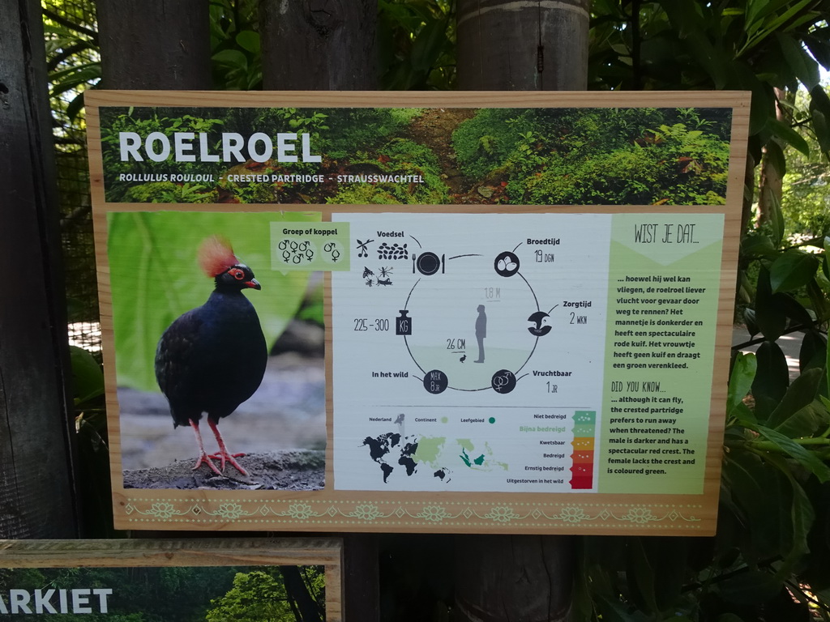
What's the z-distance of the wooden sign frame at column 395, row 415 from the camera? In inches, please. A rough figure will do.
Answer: 28 inches
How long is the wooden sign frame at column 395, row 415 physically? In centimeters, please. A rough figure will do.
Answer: 60 centimeters
